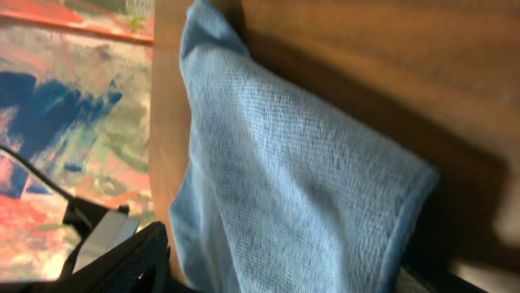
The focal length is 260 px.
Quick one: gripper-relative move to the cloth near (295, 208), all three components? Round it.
right by 2 cm, then up by 0 cm, then forward by 2 cm
